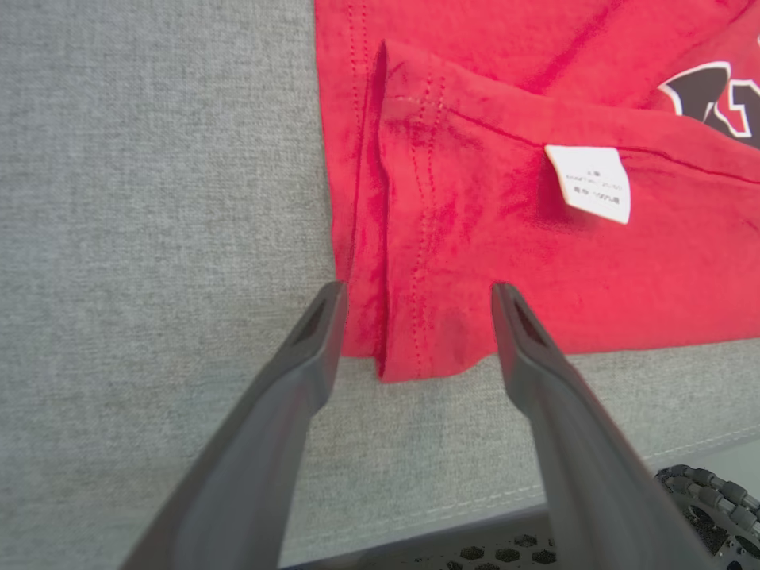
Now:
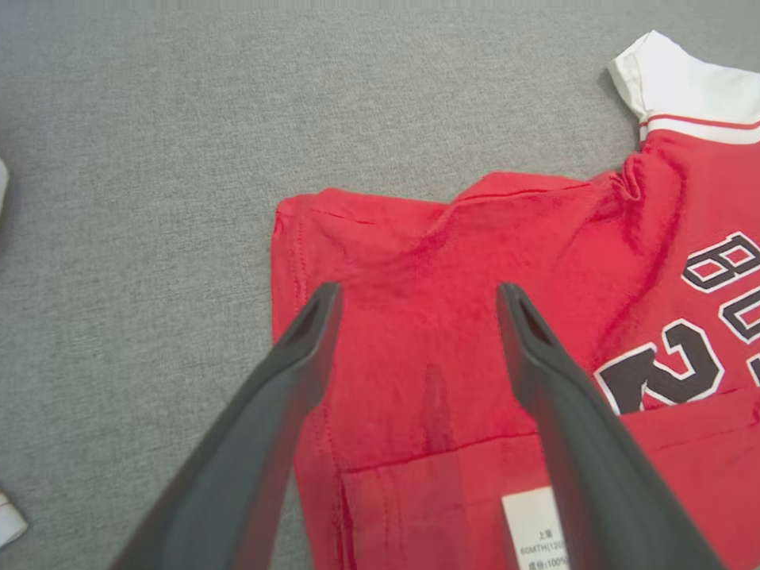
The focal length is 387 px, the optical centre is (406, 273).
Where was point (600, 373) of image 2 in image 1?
[668, 83]
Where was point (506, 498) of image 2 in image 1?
[551, 147]
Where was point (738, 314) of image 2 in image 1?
out of view
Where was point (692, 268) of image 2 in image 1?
out of view
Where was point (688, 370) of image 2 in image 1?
[745, 131]
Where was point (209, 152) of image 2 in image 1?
out of view
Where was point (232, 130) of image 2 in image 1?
out of view
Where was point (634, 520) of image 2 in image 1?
on the gripper
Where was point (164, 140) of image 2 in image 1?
out of view
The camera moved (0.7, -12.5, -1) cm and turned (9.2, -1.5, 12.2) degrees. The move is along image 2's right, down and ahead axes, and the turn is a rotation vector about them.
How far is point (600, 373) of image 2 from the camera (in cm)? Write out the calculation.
Same point in image 1: (668, 83)
Lens distortion: small
With the camera's turn undone = (668, 83) rotated by (-9.2, 1.5, -12.2) degrees = (626, 104)
Shift in y = 104 - 373 = -269 px
Pixels from centre = 104 - 273 = -169 px
Depth = (focal length * move down - pixels from centre * move ahead) / shift = (387 * (-12.5) - (-169) * (-1)) / (-269) = (-4837.5 - 169) / (-269) = -5006.5 / (-269) = 18.6 cm
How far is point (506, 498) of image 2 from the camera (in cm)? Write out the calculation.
Same point in image 1: (551, 147)
Lens distortion: small
With the camera's turn undone = (551, 147) rotated by (-9.2, 1.5, -12.2) degrees = (533, 184)
Shift in y = 184 - 498 = -314 px
Pixels from centre = 184 - 273 = -89 px
Depth = (focal length * move down - pixels from centre * move ahead) / shift = (387 * (-12.5) - (-89) * (-1)) / (-314) = (-4837.5 - 89) / (-314) = -4926.5 / (-314) = 15.7 cm
